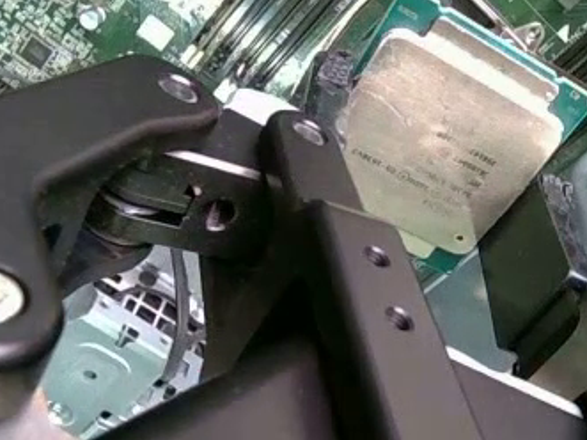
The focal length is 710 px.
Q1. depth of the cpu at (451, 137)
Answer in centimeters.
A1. I'd say 13.9cm.

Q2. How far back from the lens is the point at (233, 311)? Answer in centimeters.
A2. The depth is 10.6cm.

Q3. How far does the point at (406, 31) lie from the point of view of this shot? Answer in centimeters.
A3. Close to 13.0cm.

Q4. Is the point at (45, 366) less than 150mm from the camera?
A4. yes

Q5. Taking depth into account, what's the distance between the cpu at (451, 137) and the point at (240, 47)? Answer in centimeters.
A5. I get 19.7cm.

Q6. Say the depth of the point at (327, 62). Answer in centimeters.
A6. I'd say 13.8cm.

